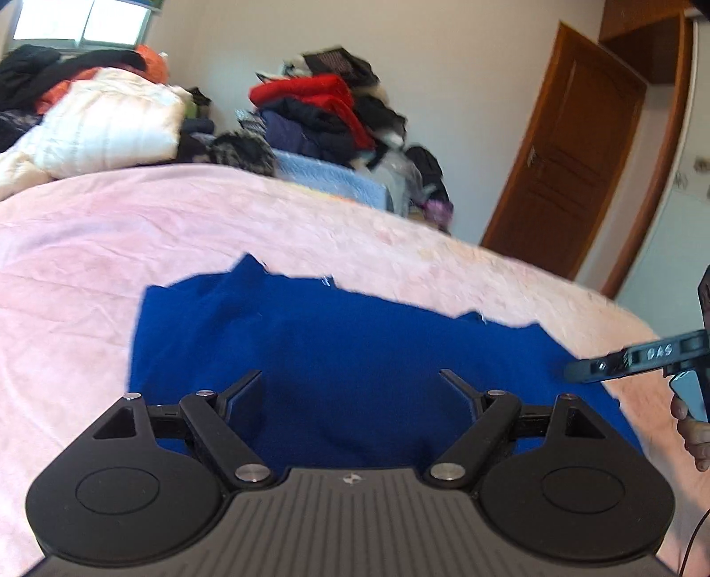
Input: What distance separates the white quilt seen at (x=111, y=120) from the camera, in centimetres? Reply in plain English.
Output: The white quilt seen at (x=111, y=120) sits about 38.9 cm away.
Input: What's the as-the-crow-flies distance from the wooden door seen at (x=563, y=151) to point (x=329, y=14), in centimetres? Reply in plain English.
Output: Approximately 188.7 cm.
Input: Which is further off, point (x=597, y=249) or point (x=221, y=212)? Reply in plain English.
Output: The farther one is point (x=597, y=249).
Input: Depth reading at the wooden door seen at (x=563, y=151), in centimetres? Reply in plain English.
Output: It's roughly 183.3 cm from the lens.
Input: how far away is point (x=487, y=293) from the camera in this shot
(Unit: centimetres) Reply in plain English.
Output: Somewhere near 43.7 cm.
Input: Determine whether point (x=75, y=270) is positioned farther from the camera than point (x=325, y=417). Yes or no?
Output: Yes.
